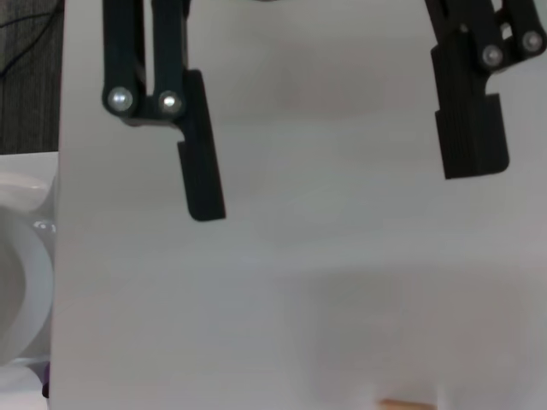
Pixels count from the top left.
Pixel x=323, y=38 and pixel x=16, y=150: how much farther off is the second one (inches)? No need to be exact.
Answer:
32
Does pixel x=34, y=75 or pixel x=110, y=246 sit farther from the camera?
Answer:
pixel x=34, y=75
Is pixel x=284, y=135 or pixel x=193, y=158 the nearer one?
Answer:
pixel x=193, y=158
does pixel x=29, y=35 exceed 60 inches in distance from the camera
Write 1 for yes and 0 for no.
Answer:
0
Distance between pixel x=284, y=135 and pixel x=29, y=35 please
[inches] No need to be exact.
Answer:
41
